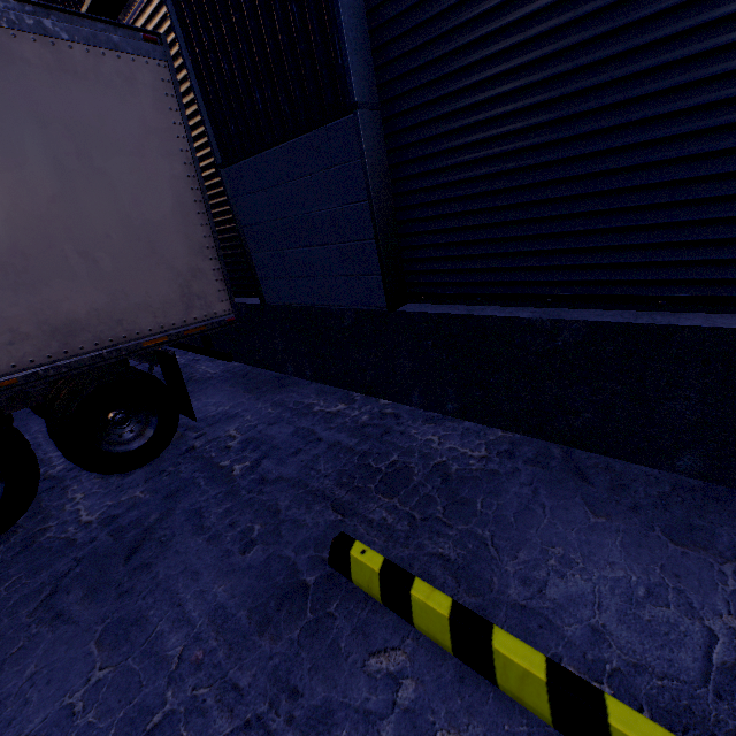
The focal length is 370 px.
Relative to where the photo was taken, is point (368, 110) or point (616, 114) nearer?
point (616, 114)

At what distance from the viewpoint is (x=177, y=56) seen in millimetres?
3947

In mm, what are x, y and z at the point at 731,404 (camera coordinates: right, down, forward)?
(1971, 196, 1993)

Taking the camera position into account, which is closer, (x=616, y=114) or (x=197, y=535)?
(x=616, y=114)

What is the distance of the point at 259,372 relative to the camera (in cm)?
621

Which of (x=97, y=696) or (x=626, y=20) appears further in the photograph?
(x=97, y=696)

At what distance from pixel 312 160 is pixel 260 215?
3.35 ft

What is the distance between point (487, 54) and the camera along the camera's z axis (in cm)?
219

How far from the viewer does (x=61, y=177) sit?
10.3 ft

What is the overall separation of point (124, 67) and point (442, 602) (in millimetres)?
4950

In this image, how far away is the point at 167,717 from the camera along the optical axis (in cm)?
179

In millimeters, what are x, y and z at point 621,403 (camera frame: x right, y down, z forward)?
(1624, 225, 2357)

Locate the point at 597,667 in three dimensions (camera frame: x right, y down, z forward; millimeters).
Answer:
(1075, 1404, 1725)

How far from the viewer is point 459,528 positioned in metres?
2.59

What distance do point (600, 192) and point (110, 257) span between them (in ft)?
13.1

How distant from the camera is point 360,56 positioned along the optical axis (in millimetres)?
2551

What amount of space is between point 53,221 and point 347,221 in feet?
8.21

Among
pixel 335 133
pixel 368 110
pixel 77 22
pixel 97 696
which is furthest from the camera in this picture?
pixel 77 22

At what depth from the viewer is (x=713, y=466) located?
2.18 meters

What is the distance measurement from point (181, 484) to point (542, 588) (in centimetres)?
316

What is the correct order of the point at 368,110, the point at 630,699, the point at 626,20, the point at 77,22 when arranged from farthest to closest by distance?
the point at 77,22 → the point at 368,110 → the point at 626,20 → the point at 630,699

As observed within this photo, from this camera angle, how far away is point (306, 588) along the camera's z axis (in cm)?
233

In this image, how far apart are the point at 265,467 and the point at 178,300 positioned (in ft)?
6.63
